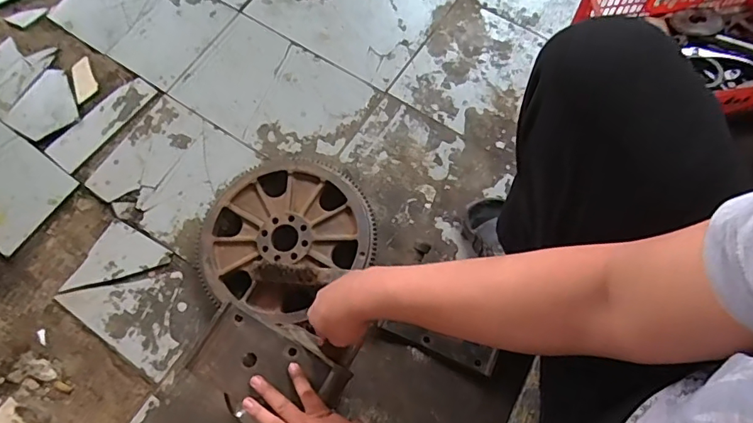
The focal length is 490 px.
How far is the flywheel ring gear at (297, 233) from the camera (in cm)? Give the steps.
Edge pixels: (198, 240), (375, 240)
Physical size ≈ 32.3 cm
Size in pixels = 375 - 198 = 177 px
Distance from the camera = focal length · physical size / size in pixels = 490 · 32.3 / 177 = 89.4 cm
